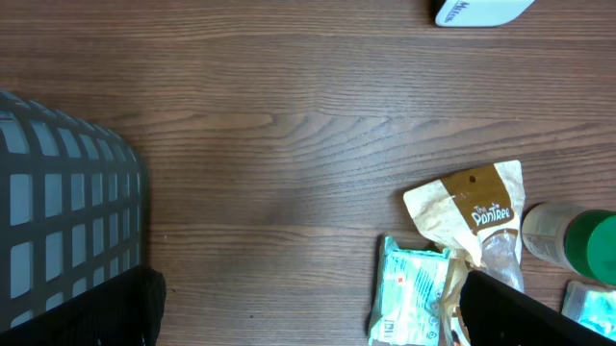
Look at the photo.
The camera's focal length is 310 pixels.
Input: How far is the grey basket seen at <71, 171> displaced sideways from the gripper fingers? Tell me briefly.
Output: 0.150 m left, roughly.
Input: How far are the pincers' tips from the white barcode scanner seen at <465, 18>? Answer in a sentence.
Output: I estimate 0.348 m.
Input: Tell me how far into the scene the grey basket seen at <71, 171> sits, measured from the camera. Tell me briefly.
Output: Roughly 0.195 m.
